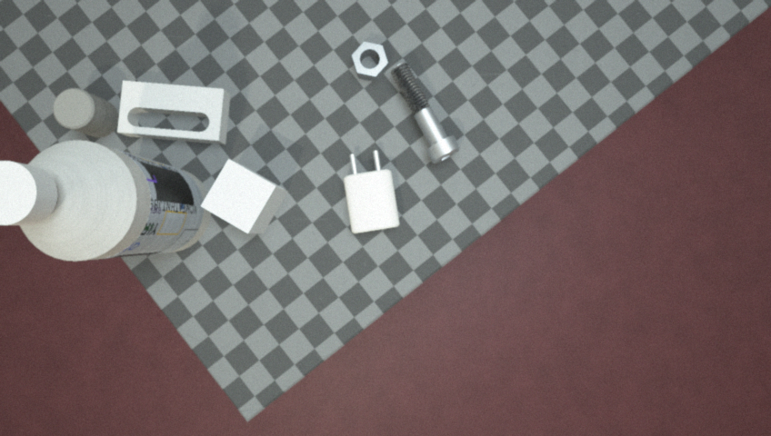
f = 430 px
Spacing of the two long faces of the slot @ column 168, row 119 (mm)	16 mm
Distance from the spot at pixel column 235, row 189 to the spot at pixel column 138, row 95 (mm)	118 mm
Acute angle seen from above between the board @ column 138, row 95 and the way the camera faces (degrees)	84 degrees
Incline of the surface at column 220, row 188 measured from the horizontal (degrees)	0 degrees
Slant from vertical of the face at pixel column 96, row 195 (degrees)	36 degrees
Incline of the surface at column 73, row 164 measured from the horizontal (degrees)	54 degrees
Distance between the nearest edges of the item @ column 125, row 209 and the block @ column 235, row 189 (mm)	8 mm
